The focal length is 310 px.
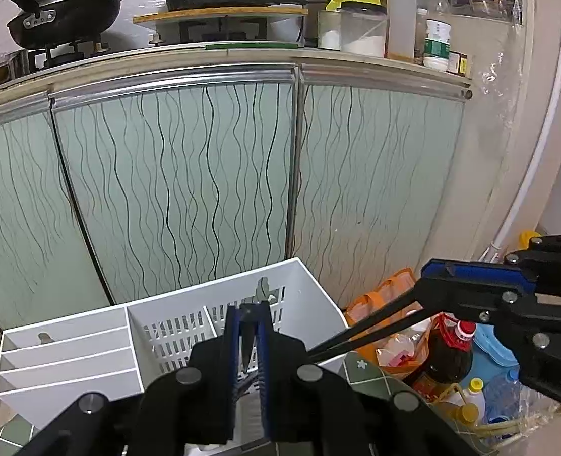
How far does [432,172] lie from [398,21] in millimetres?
376

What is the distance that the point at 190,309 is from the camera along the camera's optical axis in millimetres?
221

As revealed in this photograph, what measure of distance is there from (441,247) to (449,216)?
9.6cm

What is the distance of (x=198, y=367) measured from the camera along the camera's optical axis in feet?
0.268

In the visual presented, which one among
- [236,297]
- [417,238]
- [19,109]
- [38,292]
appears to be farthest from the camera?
[417,238]

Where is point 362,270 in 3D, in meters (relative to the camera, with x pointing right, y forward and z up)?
(0.228, 0.829, -0.116)

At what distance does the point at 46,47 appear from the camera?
499 mm

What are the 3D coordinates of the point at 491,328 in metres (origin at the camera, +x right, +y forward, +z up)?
(0.572, 0.655, -0.255)

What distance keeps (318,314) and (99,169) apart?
19.71 inches

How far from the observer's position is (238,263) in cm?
72.2

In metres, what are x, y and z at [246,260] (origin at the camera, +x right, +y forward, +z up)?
(-0.080, 0.723, -0.077)

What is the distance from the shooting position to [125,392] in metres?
0.149

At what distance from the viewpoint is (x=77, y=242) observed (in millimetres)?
575

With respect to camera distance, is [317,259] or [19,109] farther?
[317,259]

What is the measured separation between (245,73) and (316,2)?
17.67 inches

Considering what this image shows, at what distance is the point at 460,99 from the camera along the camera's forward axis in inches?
24.06

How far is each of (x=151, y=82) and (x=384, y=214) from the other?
1.929ft

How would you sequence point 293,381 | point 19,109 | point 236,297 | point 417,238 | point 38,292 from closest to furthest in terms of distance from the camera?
point 293,381, point 236,297, point 19,109, point 38,292, point 417,238

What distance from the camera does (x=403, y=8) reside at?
0.542m

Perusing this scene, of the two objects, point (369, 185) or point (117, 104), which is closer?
point (117, 104)

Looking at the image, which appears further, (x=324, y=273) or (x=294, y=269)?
(x=324, y=273)

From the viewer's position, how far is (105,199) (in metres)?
0.545

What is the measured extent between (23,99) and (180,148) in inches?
12.94
